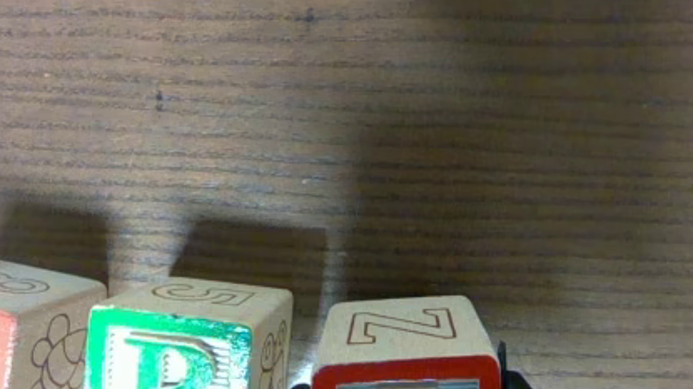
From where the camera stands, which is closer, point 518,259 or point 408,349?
point 408,349

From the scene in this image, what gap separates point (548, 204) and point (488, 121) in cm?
2.3

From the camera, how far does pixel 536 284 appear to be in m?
0.12

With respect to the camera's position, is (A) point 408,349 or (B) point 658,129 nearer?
(A) point 408,349

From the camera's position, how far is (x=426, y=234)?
0.390 ft

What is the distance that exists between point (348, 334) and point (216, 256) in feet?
0.14

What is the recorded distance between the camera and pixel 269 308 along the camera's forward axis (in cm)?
10.7

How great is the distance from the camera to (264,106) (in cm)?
12.3

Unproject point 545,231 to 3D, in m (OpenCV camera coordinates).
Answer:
(0.044, 0.008, 0.116)

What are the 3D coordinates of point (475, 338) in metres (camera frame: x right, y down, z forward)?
(0.022, 0.024, 0.089)

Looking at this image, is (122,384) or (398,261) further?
(398,261)

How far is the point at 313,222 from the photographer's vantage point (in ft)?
0.40

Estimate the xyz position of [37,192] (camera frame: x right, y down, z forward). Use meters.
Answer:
(-0.071, 0.000, 0.131)

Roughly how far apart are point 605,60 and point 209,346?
0.323 ft

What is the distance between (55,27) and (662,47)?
13.3cm

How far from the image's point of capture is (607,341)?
0.11m

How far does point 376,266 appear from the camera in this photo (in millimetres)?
121

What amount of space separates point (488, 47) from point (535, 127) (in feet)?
0.07

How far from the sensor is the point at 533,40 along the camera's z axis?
0.379 feet

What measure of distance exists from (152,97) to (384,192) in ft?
0.18

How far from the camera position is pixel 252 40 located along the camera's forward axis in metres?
0.12
